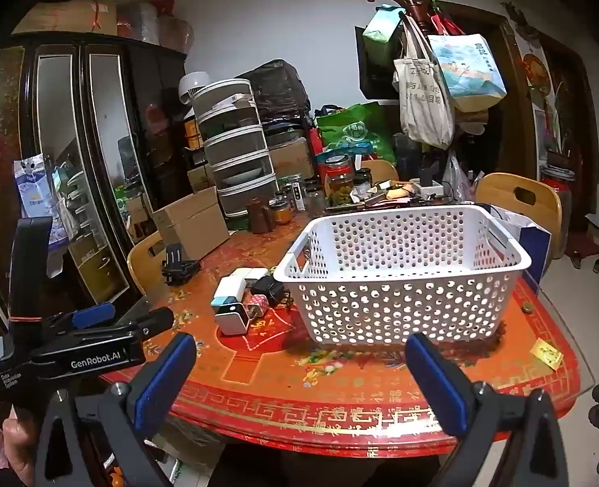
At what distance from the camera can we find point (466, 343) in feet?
0.833

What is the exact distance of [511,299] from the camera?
0.284 m

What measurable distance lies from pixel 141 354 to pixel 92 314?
0.132m

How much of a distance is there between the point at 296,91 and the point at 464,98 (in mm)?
876

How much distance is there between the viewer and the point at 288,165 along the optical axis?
126.6 centimetres

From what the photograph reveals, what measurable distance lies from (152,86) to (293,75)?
0.832 meters

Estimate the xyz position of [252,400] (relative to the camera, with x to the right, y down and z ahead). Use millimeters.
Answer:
(-62, 200, 268)

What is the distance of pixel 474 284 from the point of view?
204 mm

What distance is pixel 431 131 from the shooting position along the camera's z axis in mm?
839

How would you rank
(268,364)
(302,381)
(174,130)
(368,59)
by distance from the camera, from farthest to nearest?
(174,130) > (368,59) > (268,364) > (302,381)

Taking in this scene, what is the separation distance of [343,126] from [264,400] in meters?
1.329

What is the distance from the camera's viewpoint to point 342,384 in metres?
0.262

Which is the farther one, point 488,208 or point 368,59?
point 368,59

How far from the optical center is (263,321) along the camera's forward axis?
41.4cm

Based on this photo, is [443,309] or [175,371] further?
[443,309]

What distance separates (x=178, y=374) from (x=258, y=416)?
8.60 inches

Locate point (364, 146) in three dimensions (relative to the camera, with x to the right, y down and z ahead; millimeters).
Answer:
(344, -519, 1218)

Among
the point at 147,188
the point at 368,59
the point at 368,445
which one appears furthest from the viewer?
the point at 147,188

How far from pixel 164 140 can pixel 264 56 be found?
2.879ft

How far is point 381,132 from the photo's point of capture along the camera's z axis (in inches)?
47.87

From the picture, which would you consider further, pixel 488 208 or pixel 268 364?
pixel 488 208

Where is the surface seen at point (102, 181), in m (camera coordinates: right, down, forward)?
(-0.856, -0.292, 0.805)

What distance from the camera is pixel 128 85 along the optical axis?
858 millimetres
